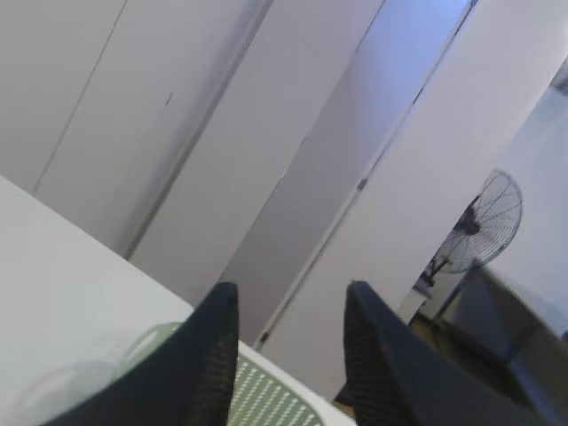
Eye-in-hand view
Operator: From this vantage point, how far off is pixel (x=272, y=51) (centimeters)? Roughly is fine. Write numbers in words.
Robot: One hundred sixty-seven centimetres.
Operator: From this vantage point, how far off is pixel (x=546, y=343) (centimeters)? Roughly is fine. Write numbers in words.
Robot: Three hundred seventy-three centimetres.
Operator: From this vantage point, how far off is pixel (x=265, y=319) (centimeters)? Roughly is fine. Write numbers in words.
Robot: One hundred seventy-three centimetres.
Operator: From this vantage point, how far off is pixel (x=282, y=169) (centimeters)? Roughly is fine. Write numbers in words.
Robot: One hundred seventy-seven centimetres.
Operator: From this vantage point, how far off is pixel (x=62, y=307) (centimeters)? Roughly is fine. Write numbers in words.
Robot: Fifty-six centimetres.
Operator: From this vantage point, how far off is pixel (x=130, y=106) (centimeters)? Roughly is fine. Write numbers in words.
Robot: One hundred twenty-four centimetres.
